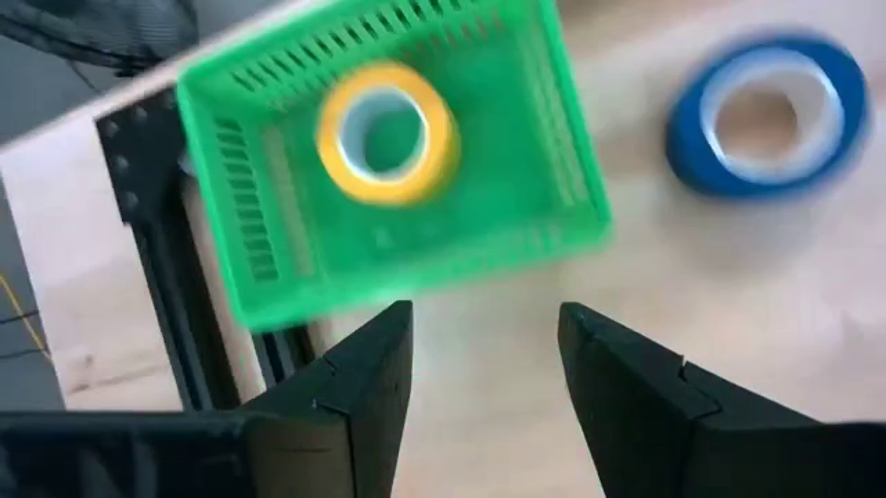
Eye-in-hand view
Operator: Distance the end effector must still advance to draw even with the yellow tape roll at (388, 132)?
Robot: About 129 millimeters.
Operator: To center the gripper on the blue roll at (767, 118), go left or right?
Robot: Right.
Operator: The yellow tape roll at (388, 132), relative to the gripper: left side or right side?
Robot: Left.
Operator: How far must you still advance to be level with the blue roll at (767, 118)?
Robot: About 95 millimeters.
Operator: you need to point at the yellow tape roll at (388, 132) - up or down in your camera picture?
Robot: Up.
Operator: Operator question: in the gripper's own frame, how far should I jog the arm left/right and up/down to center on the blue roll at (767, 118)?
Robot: 122 millimeters right / 45 millimeters up.
